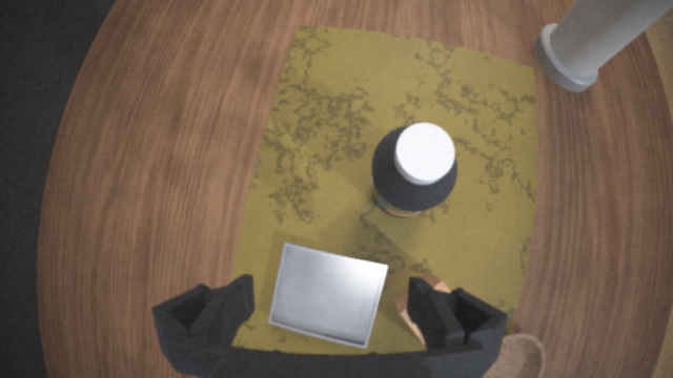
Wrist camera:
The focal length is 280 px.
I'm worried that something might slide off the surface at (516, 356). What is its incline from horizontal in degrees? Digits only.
0
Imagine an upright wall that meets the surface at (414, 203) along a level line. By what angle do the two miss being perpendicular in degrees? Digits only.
57
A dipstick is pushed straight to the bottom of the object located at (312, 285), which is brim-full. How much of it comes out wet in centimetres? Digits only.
0.8
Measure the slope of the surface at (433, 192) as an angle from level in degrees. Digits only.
57
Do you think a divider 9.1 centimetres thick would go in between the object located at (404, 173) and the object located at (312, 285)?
No.
